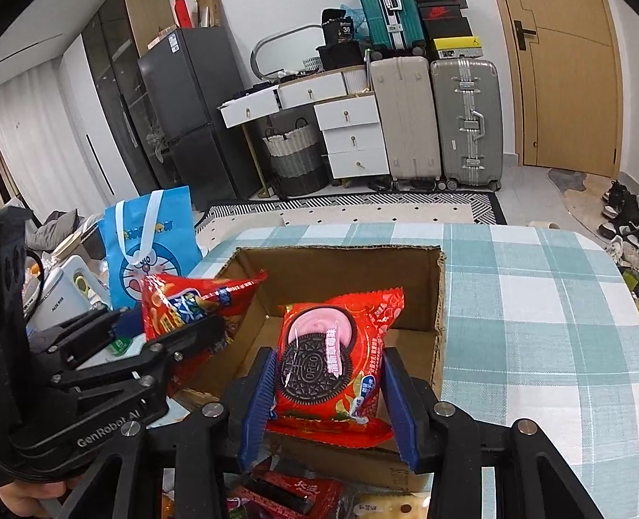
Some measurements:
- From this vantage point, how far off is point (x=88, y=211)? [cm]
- approx. 276.4 cm
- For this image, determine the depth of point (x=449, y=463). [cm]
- approx. 4.9 cm
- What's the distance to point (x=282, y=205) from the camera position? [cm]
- approx. 198.4 cm
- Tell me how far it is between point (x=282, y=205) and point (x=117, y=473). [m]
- approx. 1.996 m
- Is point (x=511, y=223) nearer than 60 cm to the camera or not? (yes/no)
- no
